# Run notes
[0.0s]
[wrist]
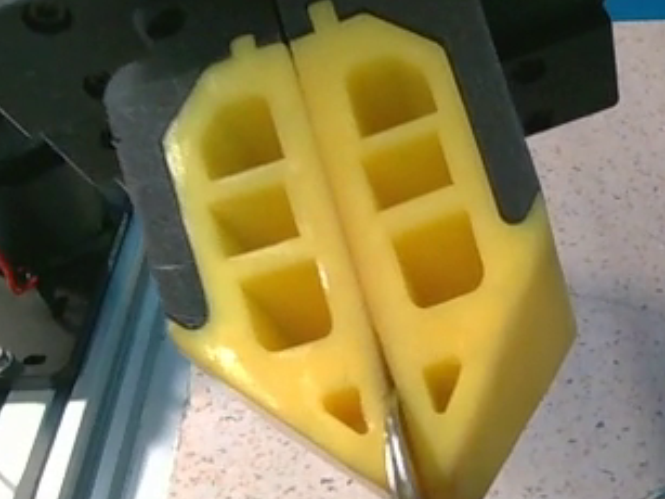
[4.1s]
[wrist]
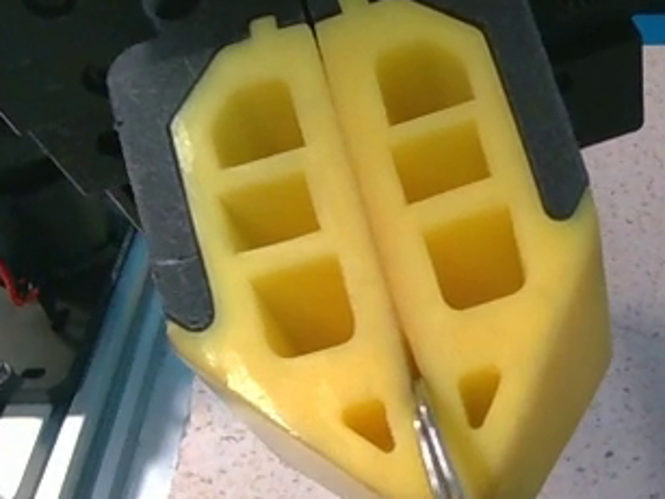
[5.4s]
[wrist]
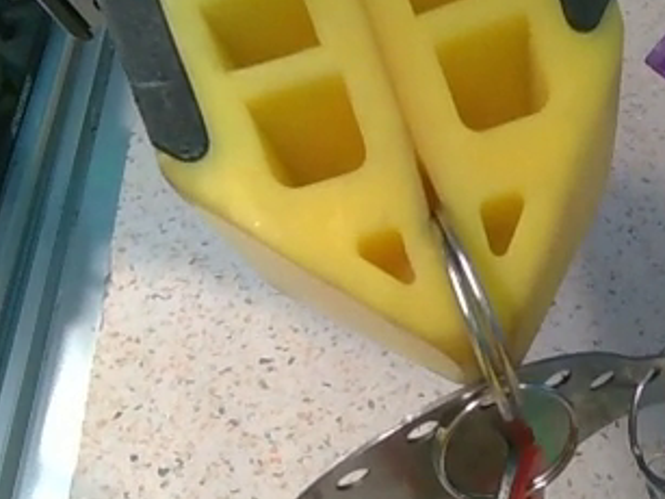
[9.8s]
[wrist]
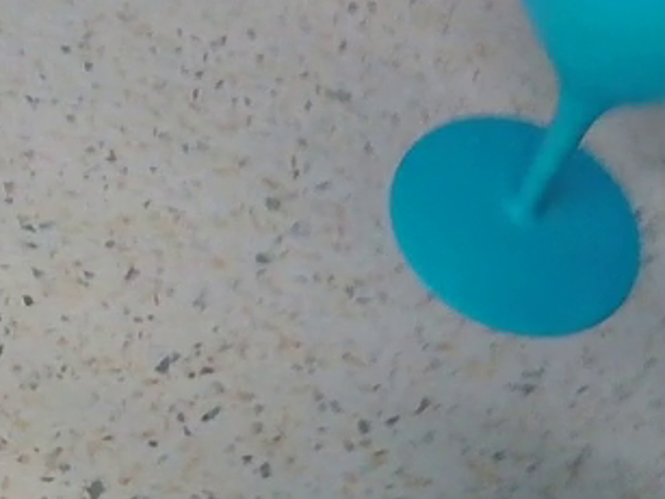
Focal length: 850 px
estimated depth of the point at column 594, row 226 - 0.238 metres
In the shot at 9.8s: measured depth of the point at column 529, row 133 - 0.255 metres
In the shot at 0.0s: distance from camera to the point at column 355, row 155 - 0.111 metres
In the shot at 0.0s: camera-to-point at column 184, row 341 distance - 0.113 metres
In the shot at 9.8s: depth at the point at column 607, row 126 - 0.265 metres
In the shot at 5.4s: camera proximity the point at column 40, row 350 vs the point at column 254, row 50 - the point at column 254, row 50
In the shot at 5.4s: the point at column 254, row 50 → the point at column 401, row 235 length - 0.027 metres
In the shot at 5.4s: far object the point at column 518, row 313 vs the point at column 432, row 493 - the point at column 432, row 493
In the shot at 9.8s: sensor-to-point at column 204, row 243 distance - 0.223 metres
